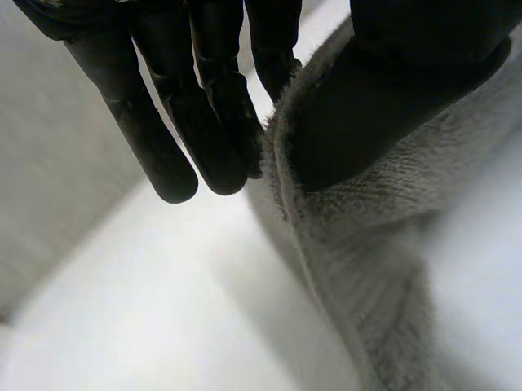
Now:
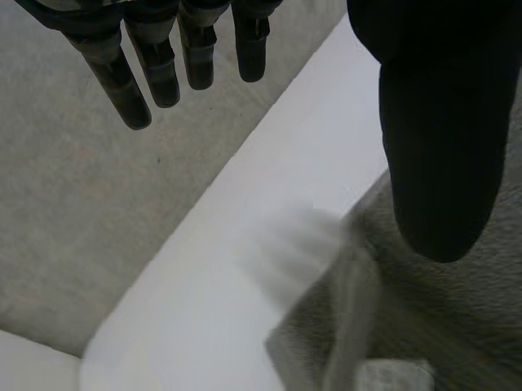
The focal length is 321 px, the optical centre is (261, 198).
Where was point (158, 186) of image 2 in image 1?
[100, 166]
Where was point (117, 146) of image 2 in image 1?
[62, 124]
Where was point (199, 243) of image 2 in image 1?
[131, 222]
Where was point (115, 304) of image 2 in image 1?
[46, 273]
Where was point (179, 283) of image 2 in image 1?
[107, 255]
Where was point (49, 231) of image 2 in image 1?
out of view
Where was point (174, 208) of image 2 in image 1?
[114, 189]
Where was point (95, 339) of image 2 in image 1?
[21, 305]
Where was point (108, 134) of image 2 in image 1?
[54, 112]
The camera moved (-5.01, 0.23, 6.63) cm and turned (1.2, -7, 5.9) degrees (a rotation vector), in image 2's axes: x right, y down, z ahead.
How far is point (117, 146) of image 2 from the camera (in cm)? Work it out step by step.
Match in image 1: (62, 124)
Lens distortion: small
With the camera's turn undone = (62, 124) rotated by (-1.2, 7, -5.9) degrees = (108, 153)
Disparity in x = 108 - 117 = -9 px, too small to triangulate
Depth ≈ 52.5 cm
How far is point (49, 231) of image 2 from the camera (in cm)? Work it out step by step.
Match in image 1: out of view, so can't triangulate
Depth ≈ 50.8 cm
